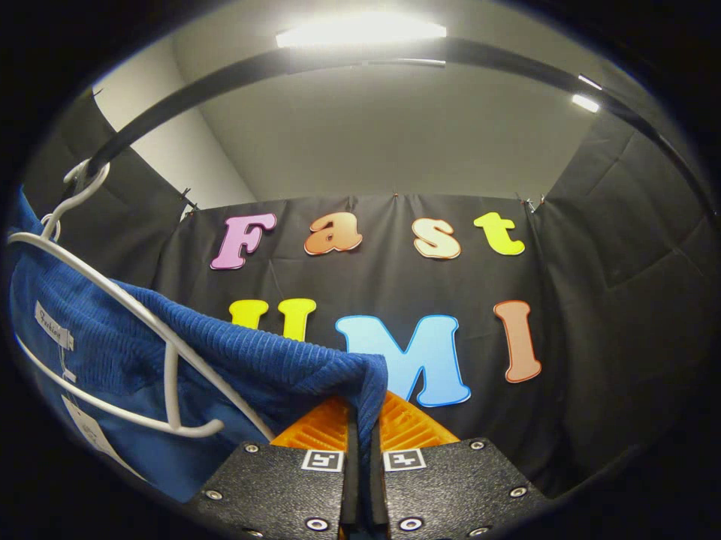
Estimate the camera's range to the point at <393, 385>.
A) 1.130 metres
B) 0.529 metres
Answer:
B
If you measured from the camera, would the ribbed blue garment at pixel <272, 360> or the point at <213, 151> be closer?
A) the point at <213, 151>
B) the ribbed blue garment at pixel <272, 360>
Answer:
B
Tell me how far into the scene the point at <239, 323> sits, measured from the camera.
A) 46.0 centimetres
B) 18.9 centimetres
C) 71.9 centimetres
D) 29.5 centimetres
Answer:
C
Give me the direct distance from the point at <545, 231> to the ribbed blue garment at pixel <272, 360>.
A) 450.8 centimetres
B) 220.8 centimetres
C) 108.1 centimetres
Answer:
C
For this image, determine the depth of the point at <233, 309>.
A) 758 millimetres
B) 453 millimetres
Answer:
A
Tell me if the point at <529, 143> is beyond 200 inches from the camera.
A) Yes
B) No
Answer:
B
